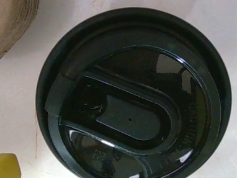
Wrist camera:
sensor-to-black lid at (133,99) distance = 9.6 centimetres
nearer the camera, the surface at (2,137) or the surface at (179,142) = the surface at (179,142)
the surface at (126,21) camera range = 9.8 centimetres
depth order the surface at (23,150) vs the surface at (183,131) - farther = the surface at (23,150)
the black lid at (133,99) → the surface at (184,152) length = 3.4 centimetres
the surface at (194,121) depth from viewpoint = 10.0 centimetres
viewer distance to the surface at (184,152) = 10.6 centimetres
